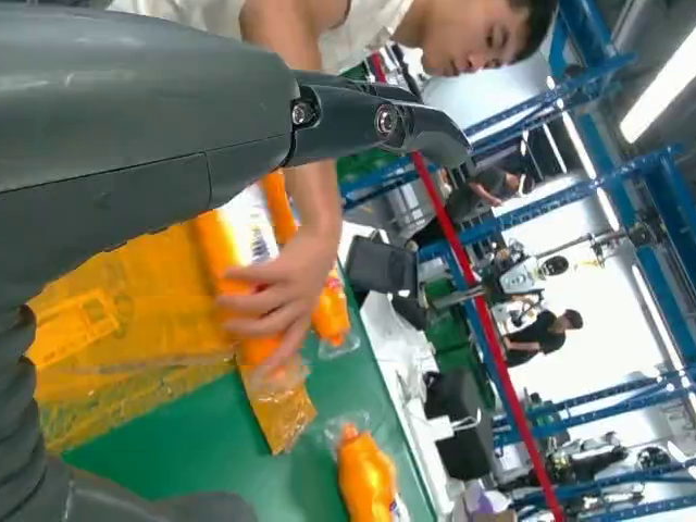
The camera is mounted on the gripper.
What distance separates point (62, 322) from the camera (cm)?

~35.3 centimetres

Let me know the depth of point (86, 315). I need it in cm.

~37.3 centimetres

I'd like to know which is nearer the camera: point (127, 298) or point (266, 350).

Point (127, 298)

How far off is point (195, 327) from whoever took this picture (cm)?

~48.5 centimetres

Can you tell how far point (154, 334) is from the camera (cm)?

~43.1 centimetres

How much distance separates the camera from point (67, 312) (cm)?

~36.0 centimetres

